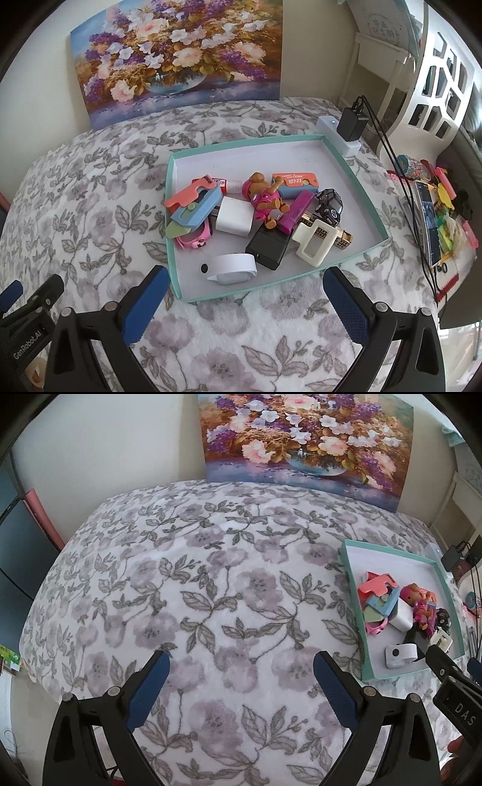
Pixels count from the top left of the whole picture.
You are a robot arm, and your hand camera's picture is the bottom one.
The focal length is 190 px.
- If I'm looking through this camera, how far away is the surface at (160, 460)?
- Around 46.5 cm.
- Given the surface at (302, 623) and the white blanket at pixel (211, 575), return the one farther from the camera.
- Looks like the white blanket at pixel (211, 575).
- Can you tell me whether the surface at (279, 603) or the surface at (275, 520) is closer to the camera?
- The surface at (279, 603) is closest.
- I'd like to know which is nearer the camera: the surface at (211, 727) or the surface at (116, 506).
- Closer: the surface at (211, 727)
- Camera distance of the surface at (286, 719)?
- Roughly 17.9 cm from the viewpoint.
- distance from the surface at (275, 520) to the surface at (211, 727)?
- roughly 36.7 cm
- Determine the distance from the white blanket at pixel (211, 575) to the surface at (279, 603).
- roughly 11.4 cm
